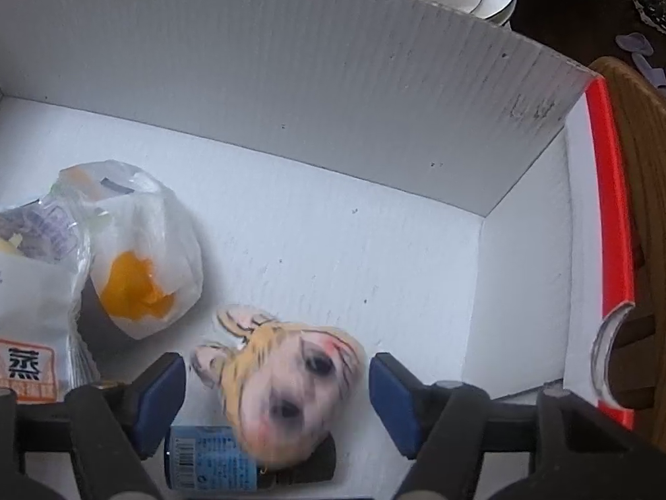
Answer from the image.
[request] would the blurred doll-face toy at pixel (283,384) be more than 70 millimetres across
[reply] No.
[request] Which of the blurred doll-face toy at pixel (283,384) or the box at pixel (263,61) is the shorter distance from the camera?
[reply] The blurred doll-face toy.
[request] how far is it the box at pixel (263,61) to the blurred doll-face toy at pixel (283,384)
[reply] 12.3 centimetres.
